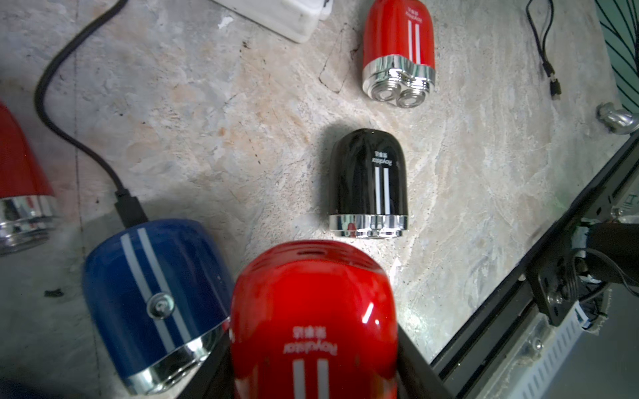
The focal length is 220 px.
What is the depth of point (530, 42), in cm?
26.5
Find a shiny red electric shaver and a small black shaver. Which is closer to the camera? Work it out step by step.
Shiny red electric shaver: pixel (311, 297), depth ≈ 5.9 cm
Small black shaver: pixel (367, 180), depth ≈ 13.7 cm
Comparison: 5.9 < 13.7
Closer: shiny red electric shaver
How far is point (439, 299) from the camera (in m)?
0.197
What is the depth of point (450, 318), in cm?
20.0
